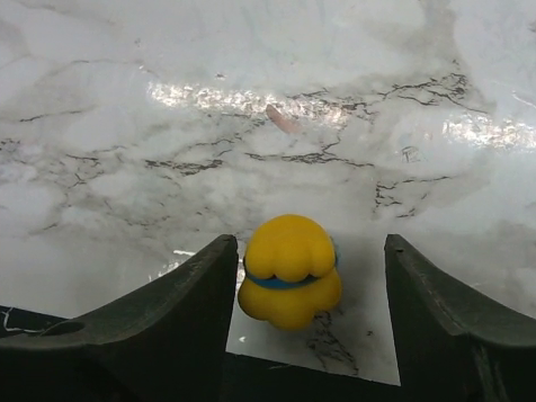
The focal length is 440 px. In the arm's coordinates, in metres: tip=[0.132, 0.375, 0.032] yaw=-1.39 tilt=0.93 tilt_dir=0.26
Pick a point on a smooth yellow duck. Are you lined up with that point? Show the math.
Smooth yellow duck: pixel (292, 283)
Spot straight below the gripper: (310, 247)
Error right in the picture: about -0.001 m
Error up in the picture: about -0.007 m
Picture right, in the arm's axes = (cos(yaw), sin(yaw)) = (cos(-1.39), sin(-1.39)) = (0.180, -0.984)
Picture up, in the arm's axes = (-sin(yaw), cos(yaw)) = (0.984, 0.180)
Move = error right * picture right + error up * picture up = -0.001 * (0.180, -0.984) + (-0.007) * (0.984, 0.180) = (-0.007, 0.000) m
Goal = tip + move = (0.132, 0.375) + (-0.007, 0.000) = (0.125, 0.375) m
Length of the move = sqrt((-0.007)^2 + 0.000^2) = 0.007 m
Lined up (within 0.02 m)? 0.007 < 0.02, so yes
